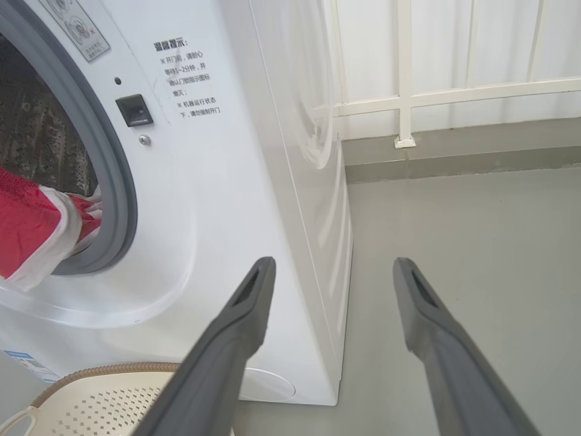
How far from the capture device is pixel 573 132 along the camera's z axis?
37.15 inches

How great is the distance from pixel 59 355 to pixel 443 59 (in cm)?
131.3

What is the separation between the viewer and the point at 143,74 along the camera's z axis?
216 millimetres

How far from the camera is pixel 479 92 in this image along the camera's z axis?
1000mm

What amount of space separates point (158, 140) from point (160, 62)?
6.9cm

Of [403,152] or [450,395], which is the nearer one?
[450,395]

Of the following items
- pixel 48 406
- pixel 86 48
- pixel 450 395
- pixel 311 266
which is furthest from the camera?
pixel 48 406

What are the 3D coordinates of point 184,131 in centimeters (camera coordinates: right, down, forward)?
(-7.6, -6.2, 22.9)

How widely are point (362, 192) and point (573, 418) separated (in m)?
0.811

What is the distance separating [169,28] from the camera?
0.637 feet

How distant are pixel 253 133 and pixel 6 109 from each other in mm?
612

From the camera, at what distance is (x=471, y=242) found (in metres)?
0.710

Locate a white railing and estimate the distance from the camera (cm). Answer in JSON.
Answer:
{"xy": [483, 93], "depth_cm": 99.8}

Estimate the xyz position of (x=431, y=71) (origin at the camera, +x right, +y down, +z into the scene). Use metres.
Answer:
(0.500, -0.525, 1.046)

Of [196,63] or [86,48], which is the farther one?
[86,48]

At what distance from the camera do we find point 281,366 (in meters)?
0.392

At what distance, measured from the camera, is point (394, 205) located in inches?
36.52

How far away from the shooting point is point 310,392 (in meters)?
0.425
